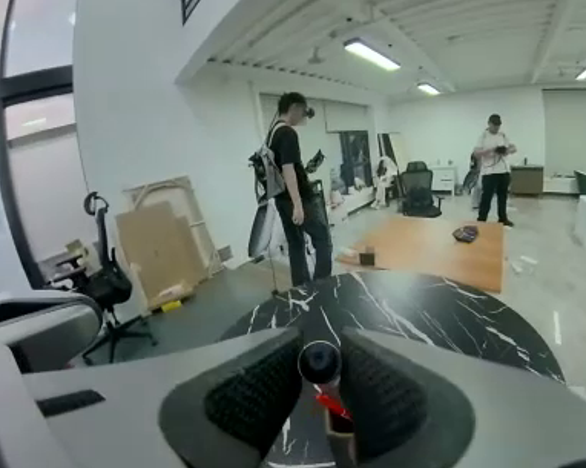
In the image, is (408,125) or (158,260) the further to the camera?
(408,125)

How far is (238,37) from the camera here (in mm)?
2171

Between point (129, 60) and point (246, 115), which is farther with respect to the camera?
point (246, 115)

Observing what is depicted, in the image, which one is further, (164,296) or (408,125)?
(408,125)

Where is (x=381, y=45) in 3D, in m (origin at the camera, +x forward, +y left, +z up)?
(2.509, -1.197, 2.665)

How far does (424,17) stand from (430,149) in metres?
3.641

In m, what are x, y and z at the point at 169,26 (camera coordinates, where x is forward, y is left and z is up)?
(2.225, 1.724, 2.663)

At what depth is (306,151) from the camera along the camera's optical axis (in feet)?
14.051

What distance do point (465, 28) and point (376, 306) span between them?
11.687 ft

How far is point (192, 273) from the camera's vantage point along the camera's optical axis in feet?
8.881

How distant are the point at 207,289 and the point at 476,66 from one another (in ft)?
18.899

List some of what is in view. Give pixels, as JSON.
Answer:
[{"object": "holder", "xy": [344, 442]}]

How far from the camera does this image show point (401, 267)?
4.192 feet

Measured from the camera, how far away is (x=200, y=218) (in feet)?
9.478

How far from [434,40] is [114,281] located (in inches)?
180.13

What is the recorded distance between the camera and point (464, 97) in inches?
152.78

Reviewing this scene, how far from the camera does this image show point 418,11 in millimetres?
1633

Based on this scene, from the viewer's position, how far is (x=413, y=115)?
4825 mm
